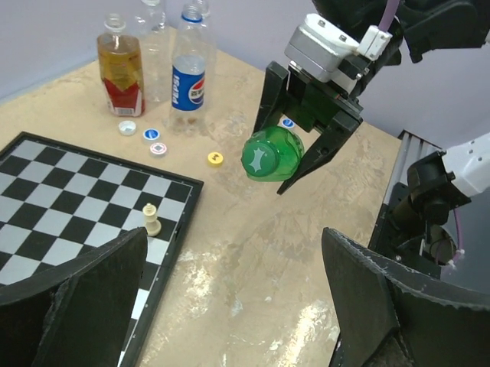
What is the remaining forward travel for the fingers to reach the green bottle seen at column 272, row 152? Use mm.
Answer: approximately 103 millimetres
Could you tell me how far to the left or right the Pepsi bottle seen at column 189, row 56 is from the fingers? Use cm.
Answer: 8.4 centimetres to the left
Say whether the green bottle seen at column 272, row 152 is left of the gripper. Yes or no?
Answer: no
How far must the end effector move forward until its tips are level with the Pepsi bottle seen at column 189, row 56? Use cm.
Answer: approximately 38.1 centimetres
